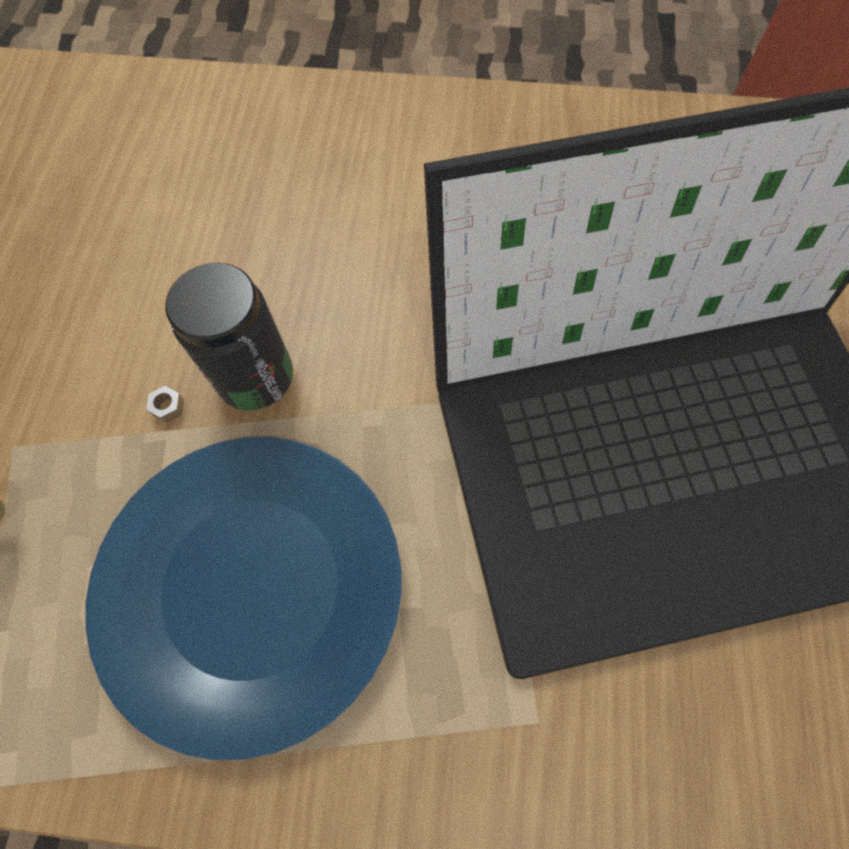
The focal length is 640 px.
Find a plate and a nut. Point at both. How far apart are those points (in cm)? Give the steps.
Plate: at (243, 598), depth ~ 49.2 cm
Nut: at (160, 398), depth ~ 55.6 cm
Offset in the image plane ~ 18.1 cm
Depth offset = 55.6 - 49.2 = 6.4 cm
Total distance = sqrt(offset in the image plane**2 + depth offset**2) = sqrt(18.1**2 + 6.4**2) = 19.2 cm
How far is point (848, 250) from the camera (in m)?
0.505
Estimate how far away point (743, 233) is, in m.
0.461
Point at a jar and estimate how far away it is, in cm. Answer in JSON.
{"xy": [230, 334], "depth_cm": 44.8}
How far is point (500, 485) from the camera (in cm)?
51.6
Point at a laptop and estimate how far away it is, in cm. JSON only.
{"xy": [649, 375], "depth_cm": 55.2}
